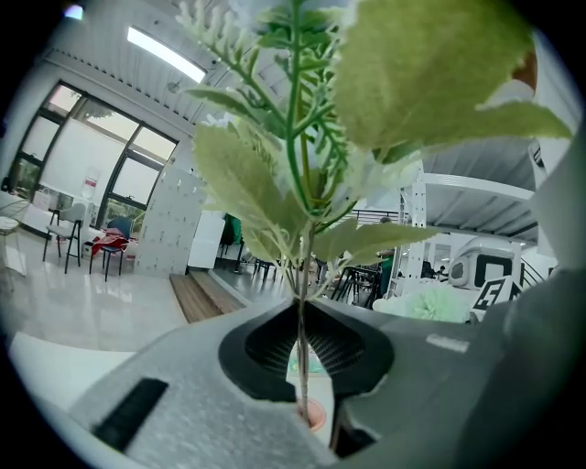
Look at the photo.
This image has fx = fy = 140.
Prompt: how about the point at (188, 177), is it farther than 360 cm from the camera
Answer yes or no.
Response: No

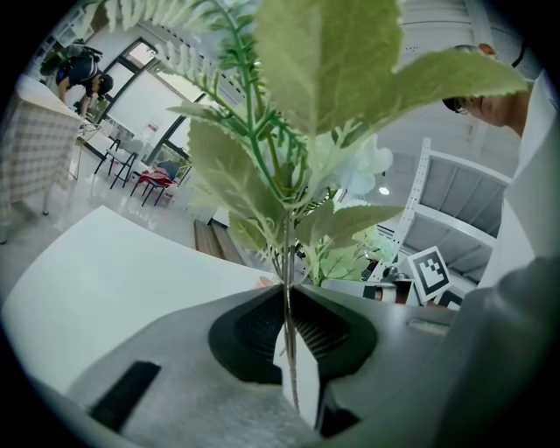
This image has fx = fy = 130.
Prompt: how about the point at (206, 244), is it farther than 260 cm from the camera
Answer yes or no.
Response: No

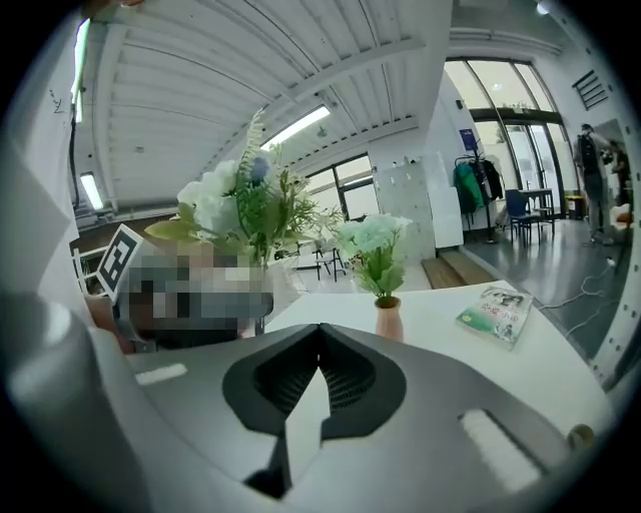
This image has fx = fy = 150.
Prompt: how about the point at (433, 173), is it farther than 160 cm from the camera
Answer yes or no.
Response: Yes

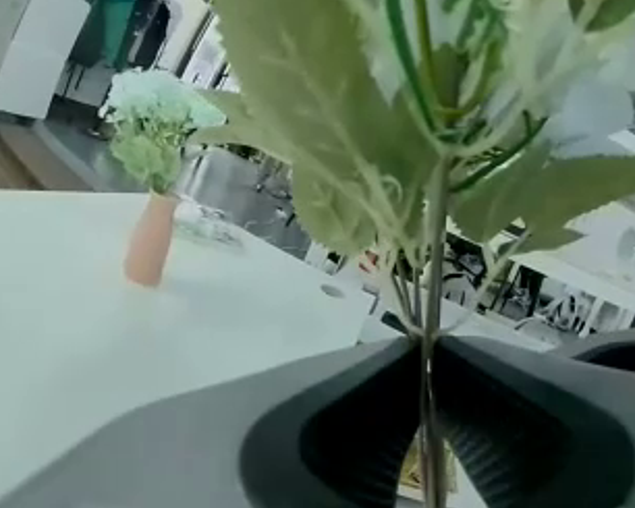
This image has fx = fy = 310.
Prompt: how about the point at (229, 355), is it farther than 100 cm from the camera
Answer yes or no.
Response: No

